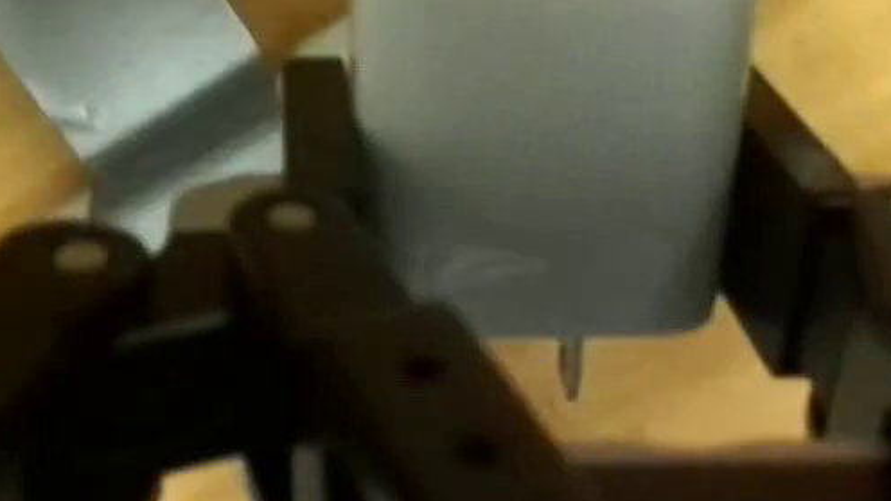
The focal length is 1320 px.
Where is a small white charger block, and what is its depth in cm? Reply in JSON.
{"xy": [552, 20], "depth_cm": 14.0}
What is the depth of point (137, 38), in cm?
28.4
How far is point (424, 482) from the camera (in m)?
0.081
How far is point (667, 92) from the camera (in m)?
0.142
